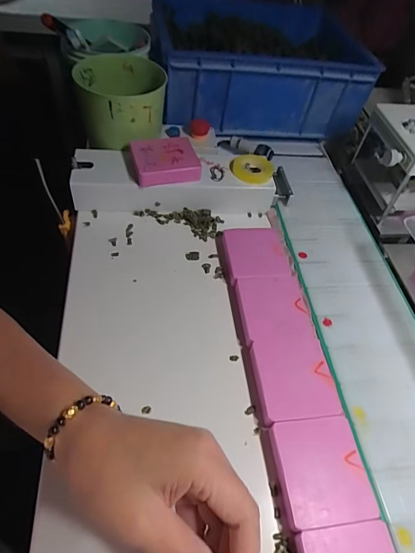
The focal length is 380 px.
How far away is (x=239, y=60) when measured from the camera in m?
0.519

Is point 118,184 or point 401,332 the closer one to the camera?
point 401,332

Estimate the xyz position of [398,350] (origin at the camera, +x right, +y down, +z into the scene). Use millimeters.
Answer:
(201, 77, 395)

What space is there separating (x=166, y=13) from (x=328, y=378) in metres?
0.624

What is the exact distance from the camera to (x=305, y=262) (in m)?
0.461

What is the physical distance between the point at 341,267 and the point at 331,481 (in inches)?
9.60

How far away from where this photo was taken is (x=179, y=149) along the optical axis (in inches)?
18.82

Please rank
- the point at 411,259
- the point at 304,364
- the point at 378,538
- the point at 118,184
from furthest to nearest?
the point at 411,259
the point at 118,184
the point at 304,364
the point at 378,538

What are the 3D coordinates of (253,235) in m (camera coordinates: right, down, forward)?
(0.057, -0.051, 0.465)

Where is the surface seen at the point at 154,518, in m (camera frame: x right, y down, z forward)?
(-0.027, 0.125, 0.194)

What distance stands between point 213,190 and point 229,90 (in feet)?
0.649

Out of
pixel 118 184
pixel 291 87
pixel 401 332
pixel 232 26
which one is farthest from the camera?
pixel 232 26

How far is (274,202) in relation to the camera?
19.91 inches

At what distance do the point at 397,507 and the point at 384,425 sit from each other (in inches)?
2.58

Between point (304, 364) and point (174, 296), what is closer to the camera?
point (304, 364)

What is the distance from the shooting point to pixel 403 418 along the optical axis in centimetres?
34.7

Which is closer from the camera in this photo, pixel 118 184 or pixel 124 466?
pixel 124 466

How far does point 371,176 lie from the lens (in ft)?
1.856

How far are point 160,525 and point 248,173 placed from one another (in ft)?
1.338

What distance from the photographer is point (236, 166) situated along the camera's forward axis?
0.503 meters

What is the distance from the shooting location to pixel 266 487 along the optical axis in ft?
1.001

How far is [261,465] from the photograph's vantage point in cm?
31.5

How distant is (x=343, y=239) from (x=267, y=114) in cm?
27.0
